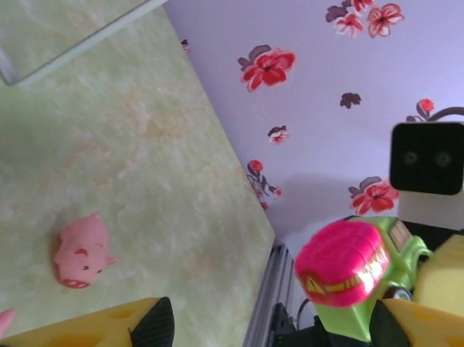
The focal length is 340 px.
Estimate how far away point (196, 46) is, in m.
0.694
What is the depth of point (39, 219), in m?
0.223
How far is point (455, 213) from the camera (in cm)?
18.7
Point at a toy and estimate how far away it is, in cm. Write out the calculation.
Location: (80, 258)
Opposite edges: (72, 224), (93, 281)
Apparent size = sqrt((93 - 72)^2 + (281 - 224)^2) = 61 px
Real size ≈ 4.2 cm
Depth = focal length * real size / apparent size = 340 * 4.2 / 61 = 23.4 cm
